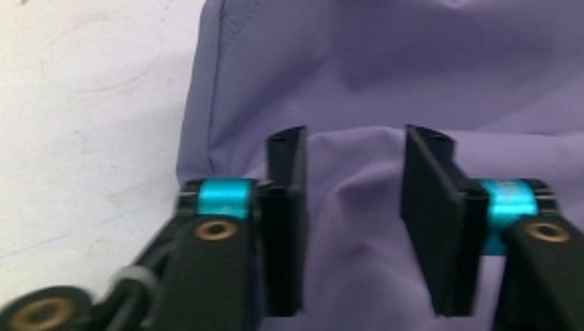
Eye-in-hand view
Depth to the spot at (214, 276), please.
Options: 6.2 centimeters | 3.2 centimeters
6.2 centimeters
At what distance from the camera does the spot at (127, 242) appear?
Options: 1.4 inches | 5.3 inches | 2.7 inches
5.3 inches
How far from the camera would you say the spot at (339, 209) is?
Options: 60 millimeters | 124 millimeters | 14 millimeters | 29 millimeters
124 millimeters
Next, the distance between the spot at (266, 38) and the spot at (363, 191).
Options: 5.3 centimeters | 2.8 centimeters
5.3 centimeters
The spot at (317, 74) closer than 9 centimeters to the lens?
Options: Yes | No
No
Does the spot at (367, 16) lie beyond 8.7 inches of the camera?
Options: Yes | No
No
